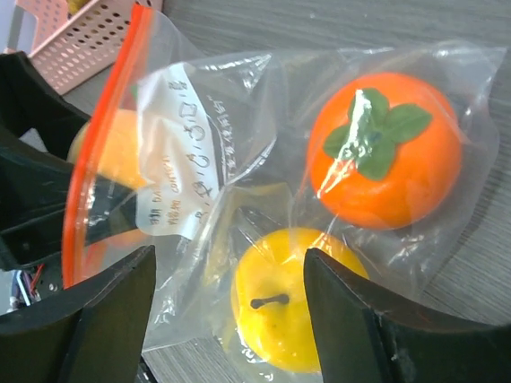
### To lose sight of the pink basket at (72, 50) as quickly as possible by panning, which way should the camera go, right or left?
right

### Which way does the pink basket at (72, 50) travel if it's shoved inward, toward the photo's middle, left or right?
right

